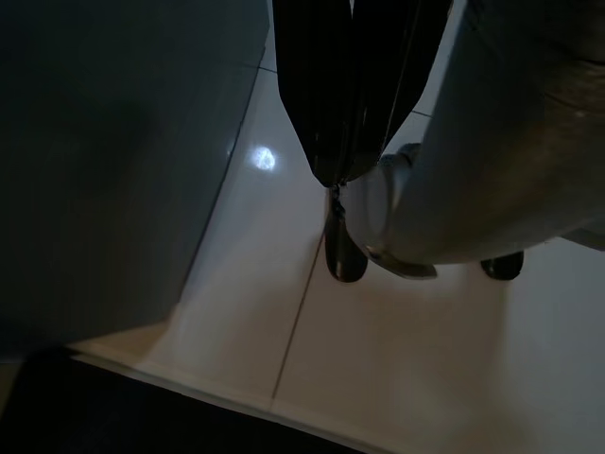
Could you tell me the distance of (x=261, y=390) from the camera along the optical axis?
0.568 m

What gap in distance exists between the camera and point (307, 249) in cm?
60.4

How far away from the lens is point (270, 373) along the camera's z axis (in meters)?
0.574

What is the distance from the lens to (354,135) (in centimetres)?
8.1

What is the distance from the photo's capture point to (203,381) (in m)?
0.565

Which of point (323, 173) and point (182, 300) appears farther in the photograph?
point (182, 300)

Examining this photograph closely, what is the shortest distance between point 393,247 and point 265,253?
0.375 meters

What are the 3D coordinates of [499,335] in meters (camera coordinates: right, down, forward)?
(0.306, 0.175, 0.593)

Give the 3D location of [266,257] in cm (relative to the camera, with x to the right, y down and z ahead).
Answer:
(-5.7, 5.5, 59.9)

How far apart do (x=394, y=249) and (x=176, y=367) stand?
0.450 meters

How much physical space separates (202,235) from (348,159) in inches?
21.04

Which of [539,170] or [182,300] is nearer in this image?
[539,170]

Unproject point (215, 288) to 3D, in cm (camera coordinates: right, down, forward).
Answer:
(-13.5, 10.1, 58.9)

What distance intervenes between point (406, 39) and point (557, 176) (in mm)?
69

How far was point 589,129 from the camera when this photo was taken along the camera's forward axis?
0.091 metres

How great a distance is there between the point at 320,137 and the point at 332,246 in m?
0.510

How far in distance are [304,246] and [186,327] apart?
21.8 cm

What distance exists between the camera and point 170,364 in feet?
1.859

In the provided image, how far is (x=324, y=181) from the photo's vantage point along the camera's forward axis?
95 millimetres

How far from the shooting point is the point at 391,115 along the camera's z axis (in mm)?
78
